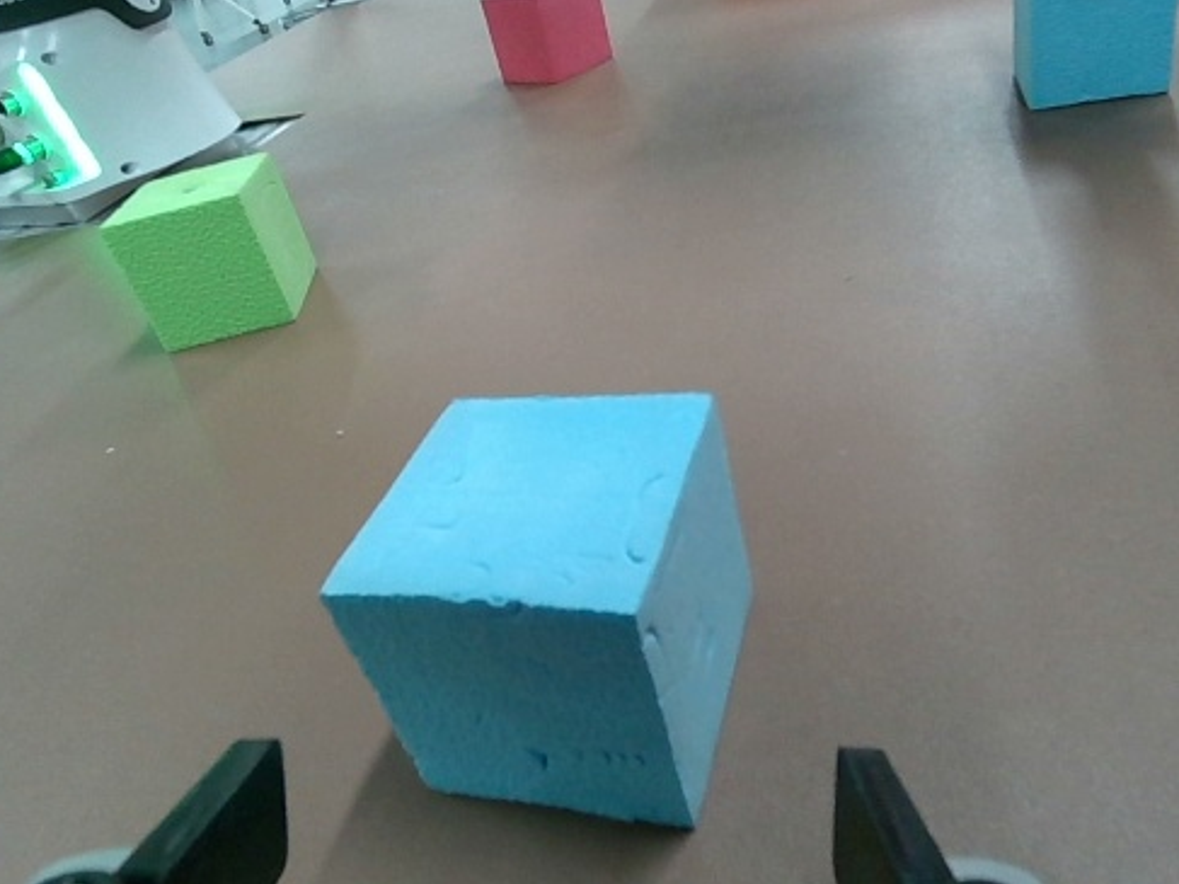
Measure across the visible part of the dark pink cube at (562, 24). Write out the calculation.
Real span ≈ 8.4 cm
Opposite edges: (492, 42), (604, 14)
Span in the image = sqrt((604 - 492)^2 + (42 - 14)^2) = 115 px
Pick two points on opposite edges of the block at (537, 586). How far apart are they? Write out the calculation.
Real span ≈ 8.2 cm
Opposite edges: (504, 798), (567, 399)
Span in the image = sqrt((567 - 504)^2 + (798 - 399)^2) = 404 px
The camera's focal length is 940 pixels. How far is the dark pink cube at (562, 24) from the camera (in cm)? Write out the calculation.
Depth = focal length * real span / span in the image = 940 * 8.4 / 115 = 68.7 cm
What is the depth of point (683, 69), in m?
0.622
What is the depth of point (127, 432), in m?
0.363
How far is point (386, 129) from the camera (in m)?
0.657
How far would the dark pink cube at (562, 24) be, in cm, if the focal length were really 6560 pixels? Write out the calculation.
Depth = focal length * real span / span in the image = 6560 * 8.4 / 115 = 479.2 cm
